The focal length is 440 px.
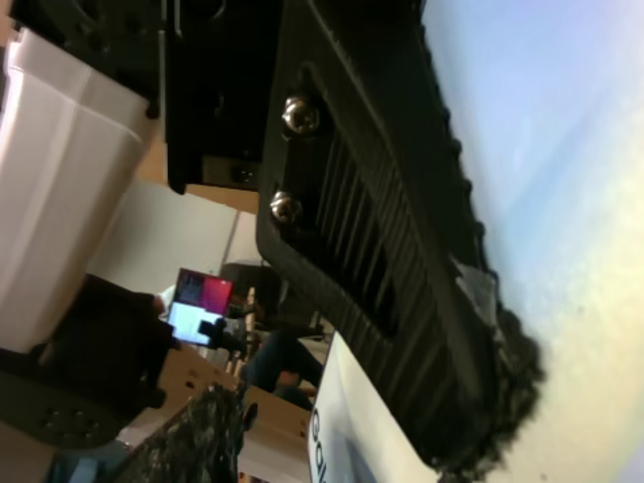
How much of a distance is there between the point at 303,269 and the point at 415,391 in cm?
3.3

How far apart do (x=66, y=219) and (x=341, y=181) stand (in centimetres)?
18.5

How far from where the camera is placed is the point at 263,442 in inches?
13.12

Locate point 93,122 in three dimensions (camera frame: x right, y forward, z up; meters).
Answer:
(-0.095, 0.184, 0.049)

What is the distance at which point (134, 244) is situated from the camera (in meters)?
2.62

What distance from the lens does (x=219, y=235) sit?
2683 mm

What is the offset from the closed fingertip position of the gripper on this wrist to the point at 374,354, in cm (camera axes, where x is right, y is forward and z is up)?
(0.4, -3.4, 1.9)

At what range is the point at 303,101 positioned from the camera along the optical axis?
7.7 centimetres

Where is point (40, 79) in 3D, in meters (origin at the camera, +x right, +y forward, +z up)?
(-0.110, 0.173, 0.063)

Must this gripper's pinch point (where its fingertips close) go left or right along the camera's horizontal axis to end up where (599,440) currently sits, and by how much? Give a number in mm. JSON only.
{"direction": "right", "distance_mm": 21}

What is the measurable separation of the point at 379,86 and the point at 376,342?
3.4 cm

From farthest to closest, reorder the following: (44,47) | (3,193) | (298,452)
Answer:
1. (298,452)
2. (3,193)
3. (44,47)

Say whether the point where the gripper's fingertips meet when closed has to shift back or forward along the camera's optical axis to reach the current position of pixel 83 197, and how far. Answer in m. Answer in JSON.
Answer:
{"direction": "forward", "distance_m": 0.110}

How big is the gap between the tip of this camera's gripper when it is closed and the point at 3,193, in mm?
188

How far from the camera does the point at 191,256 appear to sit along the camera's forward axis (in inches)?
103.43

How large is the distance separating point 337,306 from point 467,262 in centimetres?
2.9

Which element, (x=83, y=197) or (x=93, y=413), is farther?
(x=93, y=413)

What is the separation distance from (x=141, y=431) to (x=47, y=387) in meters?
0.07

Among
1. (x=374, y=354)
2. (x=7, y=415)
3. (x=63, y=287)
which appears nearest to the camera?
(x=374, y=354)

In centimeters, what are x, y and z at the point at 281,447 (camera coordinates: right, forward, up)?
(-3.1, 33.6, -15.9)

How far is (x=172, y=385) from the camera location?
300 millimetres

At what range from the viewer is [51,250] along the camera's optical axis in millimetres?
219

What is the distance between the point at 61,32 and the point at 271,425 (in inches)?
11.36

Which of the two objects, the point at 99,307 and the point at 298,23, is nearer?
the point at 298,23

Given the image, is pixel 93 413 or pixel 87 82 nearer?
pixel 87 82

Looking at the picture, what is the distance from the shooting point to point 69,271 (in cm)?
23.3

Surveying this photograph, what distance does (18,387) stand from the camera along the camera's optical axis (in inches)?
9.87
